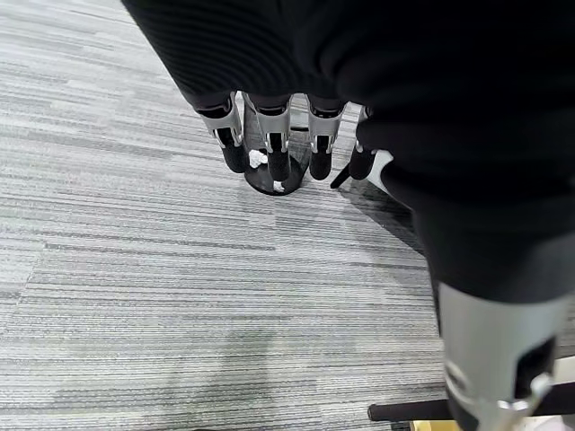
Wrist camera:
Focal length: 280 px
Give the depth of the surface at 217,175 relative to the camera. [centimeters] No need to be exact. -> 66
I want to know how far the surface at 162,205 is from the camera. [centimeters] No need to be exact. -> 59
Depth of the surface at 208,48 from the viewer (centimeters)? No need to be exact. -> 7
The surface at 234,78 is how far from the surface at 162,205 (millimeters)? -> 575
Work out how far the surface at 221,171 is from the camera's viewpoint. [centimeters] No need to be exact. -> 67
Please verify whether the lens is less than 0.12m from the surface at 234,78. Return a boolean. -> true
